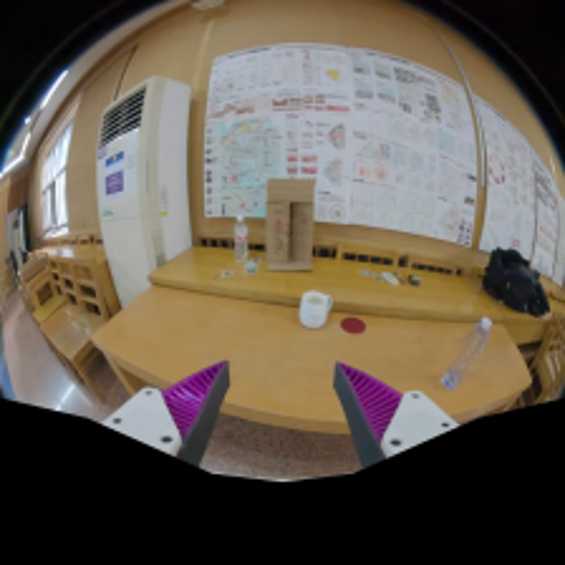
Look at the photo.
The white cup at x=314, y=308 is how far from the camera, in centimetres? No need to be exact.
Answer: 67 centimetres
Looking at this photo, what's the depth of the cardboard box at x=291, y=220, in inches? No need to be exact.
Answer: 41 inches
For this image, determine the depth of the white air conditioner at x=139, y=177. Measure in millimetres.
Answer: 790 millimetres
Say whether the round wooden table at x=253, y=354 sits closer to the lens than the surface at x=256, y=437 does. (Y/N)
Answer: Y
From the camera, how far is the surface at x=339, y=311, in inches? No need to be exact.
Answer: 32 inches
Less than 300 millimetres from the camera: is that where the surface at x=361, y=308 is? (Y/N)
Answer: N
